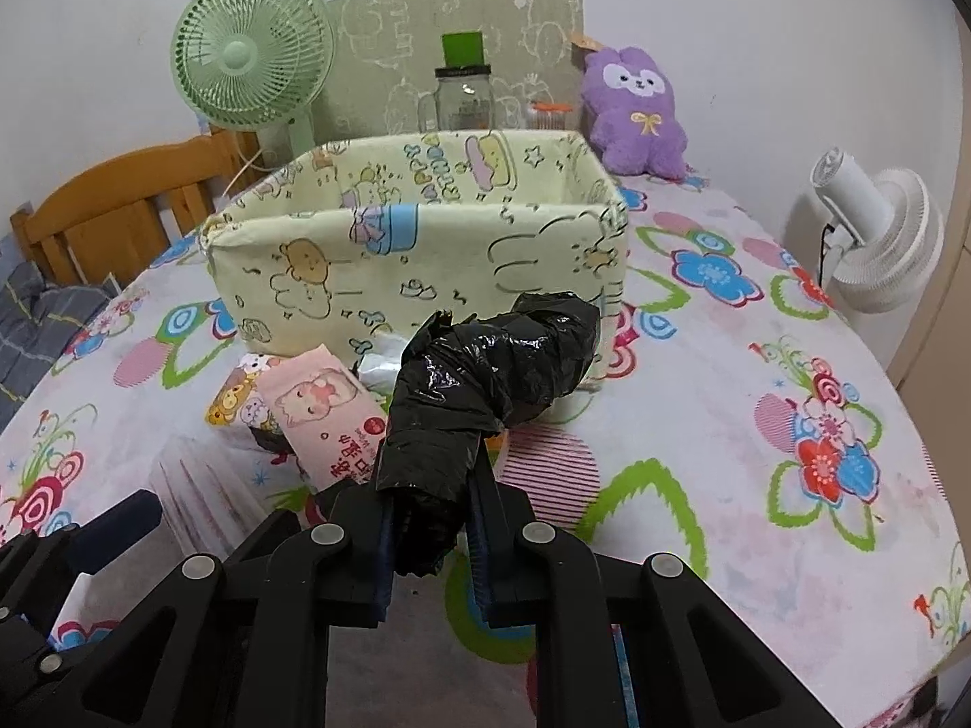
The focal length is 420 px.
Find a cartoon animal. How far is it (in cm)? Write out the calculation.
Location: (324, 412)
Edge pixels: (286, 438), (368, 391)
Apparent size = sqrt((368 - 286)^2 + (438 - 391)^2) = 95 px
True size ≈ 3.8 cm
Depth = focal length * true size / apparent size = 420 * 3.8 / 95 = 16.8 cm
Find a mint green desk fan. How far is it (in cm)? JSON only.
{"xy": [249, 63], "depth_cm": 35.5}
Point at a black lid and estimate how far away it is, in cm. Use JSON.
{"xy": [463, 71], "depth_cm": 41.6}
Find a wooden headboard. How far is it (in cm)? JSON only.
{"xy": [120, 213], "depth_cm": 71.1}
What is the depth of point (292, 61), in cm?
36.6
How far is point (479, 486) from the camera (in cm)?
9.2
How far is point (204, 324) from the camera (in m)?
0.29
